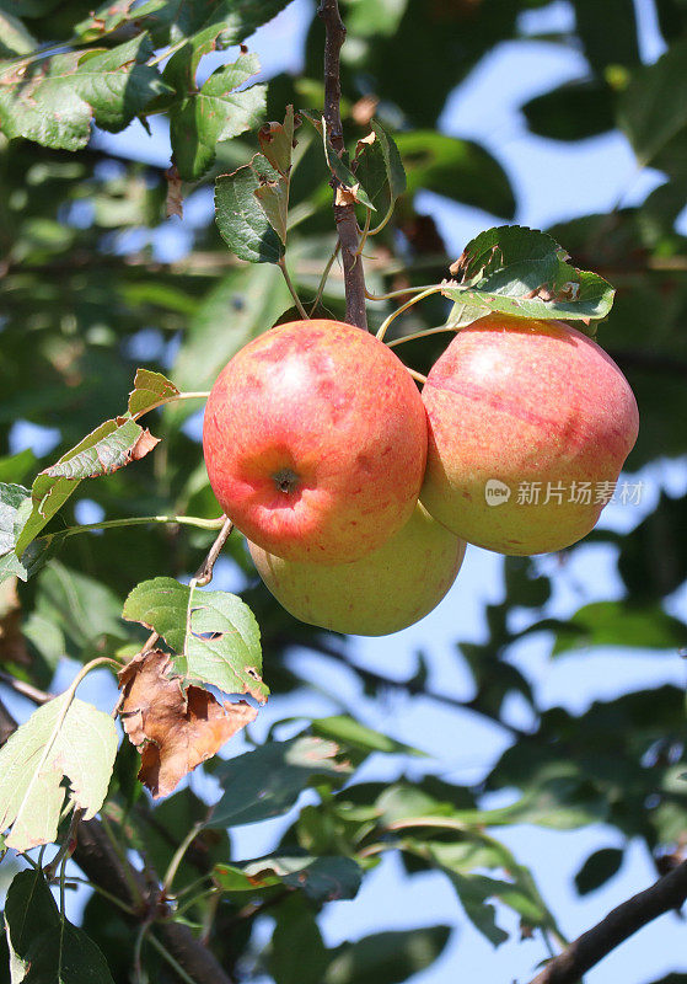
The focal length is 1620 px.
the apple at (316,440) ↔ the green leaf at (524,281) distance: 9.2 cm
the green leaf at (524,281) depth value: 53.2 cm
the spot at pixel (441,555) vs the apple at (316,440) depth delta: 8.5 cm
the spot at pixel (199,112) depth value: 57.8 cm
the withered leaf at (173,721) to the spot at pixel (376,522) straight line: 9.1 cm
